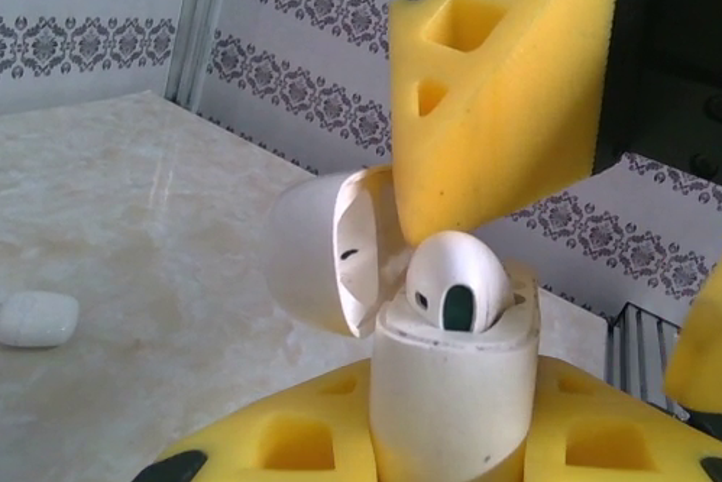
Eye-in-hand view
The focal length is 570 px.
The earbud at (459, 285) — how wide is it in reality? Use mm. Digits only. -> 13
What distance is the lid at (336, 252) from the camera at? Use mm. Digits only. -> 74
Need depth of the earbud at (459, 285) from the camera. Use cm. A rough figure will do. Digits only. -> 7
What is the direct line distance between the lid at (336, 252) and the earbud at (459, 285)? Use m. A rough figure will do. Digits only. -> 0.02
